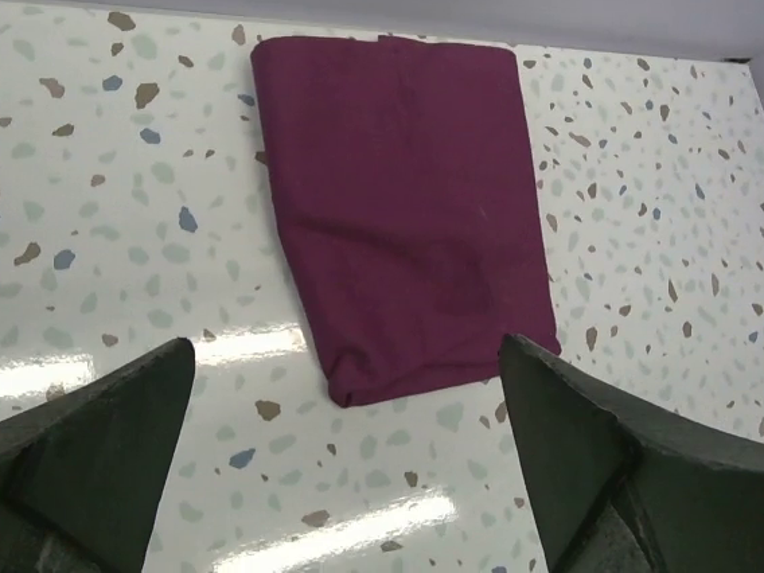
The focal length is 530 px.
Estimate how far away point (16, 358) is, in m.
0.344
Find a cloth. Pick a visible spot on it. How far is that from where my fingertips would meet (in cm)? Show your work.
Where the fingertips would meet: at (346, 341), depth ≈ 14.8 cm
Cloth: at (401, 172), depth ≈ 45.3 cm
Forward = object depth - fingertip depth = 45.3 - 14.8 = 30.5 cm
Right of the fingertips ≈ 3.0 cm
Down from the fingertips ≈ -9.5 cm
Total distance = sqrt(forward^2 + right^2 + down^2) = sqrt(30.5^2 + 3.0^2 + (-9.5)^2) = 32.1 cm
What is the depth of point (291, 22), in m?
0.485
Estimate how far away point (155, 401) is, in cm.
11.9
